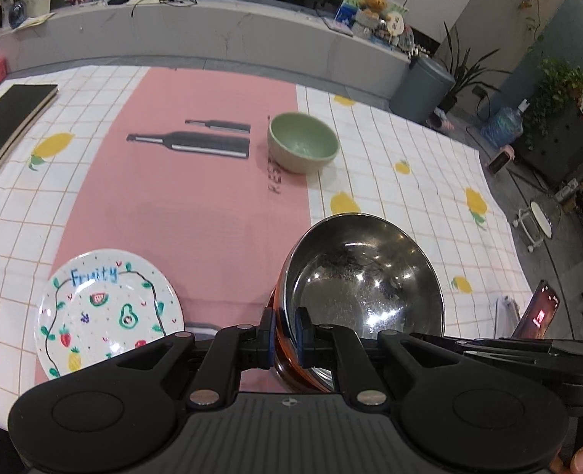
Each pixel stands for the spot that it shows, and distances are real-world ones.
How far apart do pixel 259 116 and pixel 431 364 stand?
0.425m

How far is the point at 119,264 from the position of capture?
22.3 centimetres

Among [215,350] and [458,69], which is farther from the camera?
[458,69]

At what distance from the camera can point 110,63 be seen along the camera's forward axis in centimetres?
102.3

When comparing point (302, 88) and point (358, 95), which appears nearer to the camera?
point (302, 88)

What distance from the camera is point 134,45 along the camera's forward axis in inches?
40.79

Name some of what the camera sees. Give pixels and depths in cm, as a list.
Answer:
- pink mat [188,205]: 30.5 cm
- green ceramic bowl [302,141]: 39.0 cm

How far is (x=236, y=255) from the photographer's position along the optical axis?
11.50 inches

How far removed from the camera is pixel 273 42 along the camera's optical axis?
119.2 cm

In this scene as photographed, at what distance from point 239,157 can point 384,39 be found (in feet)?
4.936

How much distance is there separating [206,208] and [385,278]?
205mm

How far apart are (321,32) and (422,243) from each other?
1.291 m

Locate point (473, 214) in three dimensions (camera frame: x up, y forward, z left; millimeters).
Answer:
(47, 484, -361)

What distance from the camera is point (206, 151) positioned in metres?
0.353

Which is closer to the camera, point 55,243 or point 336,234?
point 336,234

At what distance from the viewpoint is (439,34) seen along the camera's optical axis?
4.282 feet

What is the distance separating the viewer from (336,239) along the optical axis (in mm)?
201

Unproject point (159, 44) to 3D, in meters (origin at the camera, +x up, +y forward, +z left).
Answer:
(0.973, 1.079, 0.655)
